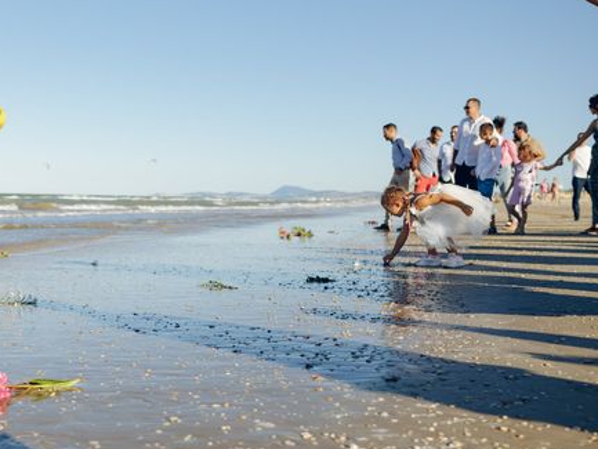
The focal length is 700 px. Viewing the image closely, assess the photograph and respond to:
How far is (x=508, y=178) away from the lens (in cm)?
1680

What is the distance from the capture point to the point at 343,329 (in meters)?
5.82

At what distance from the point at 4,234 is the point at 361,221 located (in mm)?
13104

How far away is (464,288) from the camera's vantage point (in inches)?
329

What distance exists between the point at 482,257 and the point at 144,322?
23.8 ft

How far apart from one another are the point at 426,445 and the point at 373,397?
2.51 feet

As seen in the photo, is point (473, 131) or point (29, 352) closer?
point (29, 352)

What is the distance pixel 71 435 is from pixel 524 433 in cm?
208

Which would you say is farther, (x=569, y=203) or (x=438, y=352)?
(x=569, y=203)

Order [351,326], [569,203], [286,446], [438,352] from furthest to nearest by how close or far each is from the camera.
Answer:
[569,203], [351,326], [438,352], [286,446]

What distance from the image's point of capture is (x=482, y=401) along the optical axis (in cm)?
377

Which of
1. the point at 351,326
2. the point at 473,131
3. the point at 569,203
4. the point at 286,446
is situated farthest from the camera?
the point at 569,203

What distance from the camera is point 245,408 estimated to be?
144 inches

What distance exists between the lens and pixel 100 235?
18.9m

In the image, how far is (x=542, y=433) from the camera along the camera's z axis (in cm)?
326

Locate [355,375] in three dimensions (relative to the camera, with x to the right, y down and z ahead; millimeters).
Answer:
(344, 921, 4336)

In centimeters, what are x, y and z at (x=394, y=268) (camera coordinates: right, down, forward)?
(138, 64, 1031)

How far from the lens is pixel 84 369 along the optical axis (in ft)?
14.8

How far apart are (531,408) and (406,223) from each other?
6.53m

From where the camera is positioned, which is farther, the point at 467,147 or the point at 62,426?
the point at 467,147

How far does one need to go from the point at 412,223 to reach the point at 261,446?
845 centimetres

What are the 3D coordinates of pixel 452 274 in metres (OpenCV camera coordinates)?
(2.09, 0.68, 9.70)

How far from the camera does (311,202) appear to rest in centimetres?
7123
